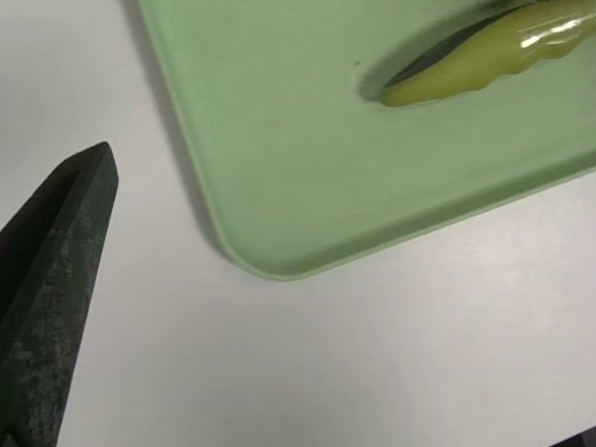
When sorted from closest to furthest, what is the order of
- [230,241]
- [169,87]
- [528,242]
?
[169,87]
[230,241]
[528,242]

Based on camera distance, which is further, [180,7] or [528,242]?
[528,242]

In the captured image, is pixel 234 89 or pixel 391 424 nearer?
pixel 234 89

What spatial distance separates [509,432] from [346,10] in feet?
0.77

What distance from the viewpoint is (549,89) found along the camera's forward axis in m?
0.33

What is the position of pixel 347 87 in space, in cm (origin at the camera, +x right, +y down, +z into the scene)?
(2.4, -6.5, 30.8)

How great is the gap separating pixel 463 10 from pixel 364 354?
0.18 meters

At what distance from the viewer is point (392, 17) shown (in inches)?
12.07

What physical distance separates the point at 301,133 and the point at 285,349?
105 millimetres

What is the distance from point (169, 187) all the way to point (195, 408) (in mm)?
107

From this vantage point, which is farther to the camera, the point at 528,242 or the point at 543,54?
the point at 528,242

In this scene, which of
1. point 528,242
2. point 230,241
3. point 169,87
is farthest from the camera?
point 528,242

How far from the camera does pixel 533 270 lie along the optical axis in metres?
0.34

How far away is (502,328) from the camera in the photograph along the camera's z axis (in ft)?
1.12

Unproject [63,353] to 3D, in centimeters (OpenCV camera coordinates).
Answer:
(-3.4, 1.9, 9.7)

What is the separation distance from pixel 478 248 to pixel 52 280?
0.27 m

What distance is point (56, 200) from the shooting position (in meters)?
0.10

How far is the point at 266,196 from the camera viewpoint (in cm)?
30.9

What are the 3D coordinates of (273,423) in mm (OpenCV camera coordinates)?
(-12, 98, 327)

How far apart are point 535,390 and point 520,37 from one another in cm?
18.5

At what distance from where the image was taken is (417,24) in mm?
309

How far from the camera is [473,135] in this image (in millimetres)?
322

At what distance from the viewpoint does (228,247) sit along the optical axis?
0.987 ft
